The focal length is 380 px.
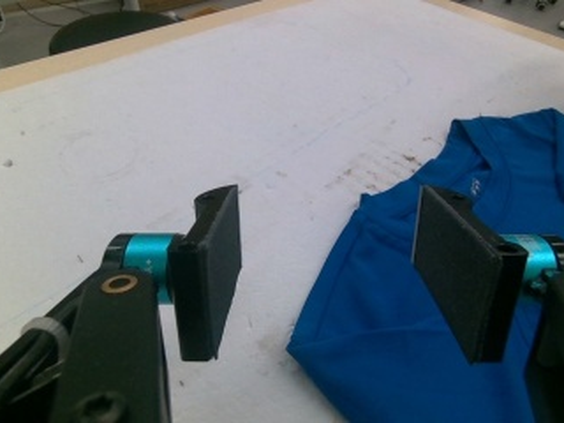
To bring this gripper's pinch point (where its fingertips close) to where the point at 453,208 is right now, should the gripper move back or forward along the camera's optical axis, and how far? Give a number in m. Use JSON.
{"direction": "back", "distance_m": 0.021}

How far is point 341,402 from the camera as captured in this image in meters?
0.153

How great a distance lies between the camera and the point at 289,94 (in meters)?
0.337

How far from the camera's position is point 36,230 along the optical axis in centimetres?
21.2

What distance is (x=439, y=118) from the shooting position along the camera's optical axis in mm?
323

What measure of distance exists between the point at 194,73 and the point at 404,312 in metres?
0.282

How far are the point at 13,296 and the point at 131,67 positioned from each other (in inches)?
9.50

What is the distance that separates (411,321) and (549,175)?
17.3 cm

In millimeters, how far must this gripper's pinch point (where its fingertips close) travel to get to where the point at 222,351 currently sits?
90

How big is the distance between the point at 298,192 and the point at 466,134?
0.144m

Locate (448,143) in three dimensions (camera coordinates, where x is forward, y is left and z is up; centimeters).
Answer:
(28.6, -12.7, 5.2)

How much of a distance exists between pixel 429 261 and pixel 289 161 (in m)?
0.175

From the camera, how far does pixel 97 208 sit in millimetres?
226

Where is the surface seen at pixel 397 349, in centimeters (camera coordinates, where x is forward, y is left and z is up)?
(16.8, -5.1, -6.1)

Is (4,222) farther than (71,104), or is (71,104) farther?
(71,104)

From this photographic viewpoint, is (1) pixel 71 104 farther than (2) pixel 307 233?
Yes

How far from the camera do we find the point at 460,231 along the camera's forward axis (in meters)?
0.085

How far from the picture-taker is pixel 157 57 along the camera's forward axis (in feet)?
1.216

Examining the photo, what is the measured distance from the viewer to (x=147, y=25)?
0.975m

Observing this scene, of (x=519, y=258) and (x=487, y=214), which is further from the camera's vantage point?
(x=487, y=214)

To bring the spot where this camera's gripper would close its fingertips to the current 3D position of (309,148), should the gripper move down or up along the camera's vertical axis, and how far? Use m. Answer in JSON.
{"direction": "up", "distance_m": 0.052}

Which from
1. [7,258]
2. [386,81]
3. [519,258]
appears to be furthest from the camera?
[386,81]

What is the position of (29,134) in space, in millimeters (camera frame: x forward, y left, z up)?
(272, 178, 54)

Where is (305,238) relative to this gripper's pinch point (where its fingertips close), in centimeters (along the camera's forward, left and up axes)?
(10.6, 0.0, -0.9)

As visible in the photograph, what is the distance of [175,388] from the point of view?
0.517 ft

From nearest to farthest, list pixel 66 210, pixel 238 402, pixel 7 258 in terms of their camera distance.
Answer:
pixel 238 402 < pixel 7 258 < pixel 66 210

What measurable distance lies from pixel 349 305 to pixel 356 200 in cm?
8.0
